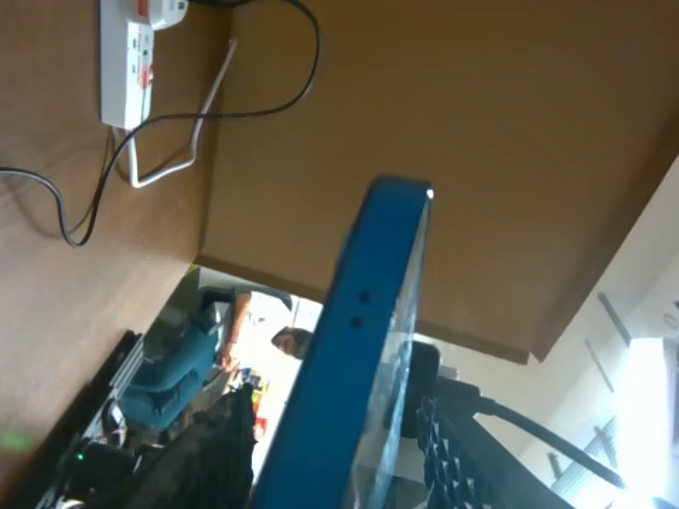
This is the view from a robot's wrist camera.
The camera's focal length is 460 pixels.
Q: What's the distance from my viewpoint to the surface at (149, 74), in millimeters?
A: about 464 mm
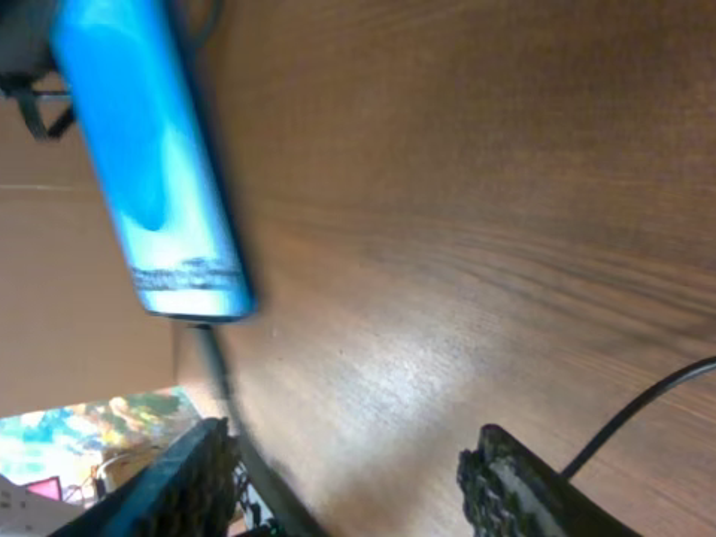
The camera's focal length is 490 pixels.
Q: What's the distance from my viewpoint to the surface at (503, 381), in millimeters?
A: about 294 mm
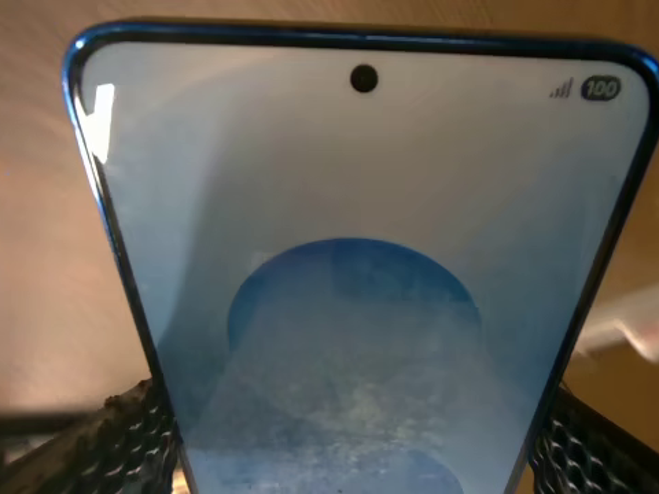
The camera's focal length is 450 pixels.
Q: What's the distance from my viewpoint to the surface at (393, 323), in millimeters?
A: about 70 mm
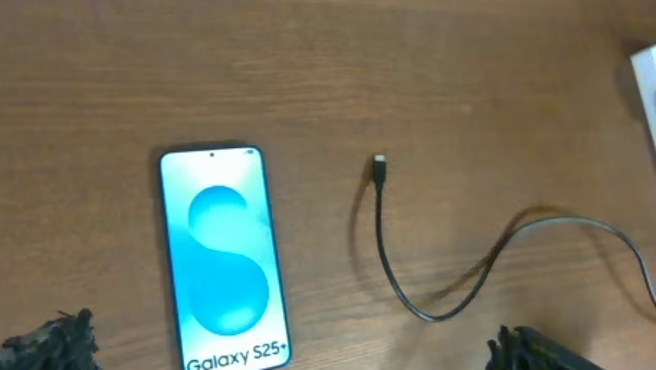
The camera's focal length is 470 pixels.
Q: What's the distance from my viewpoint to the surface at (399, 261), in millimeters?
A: about 387 mm
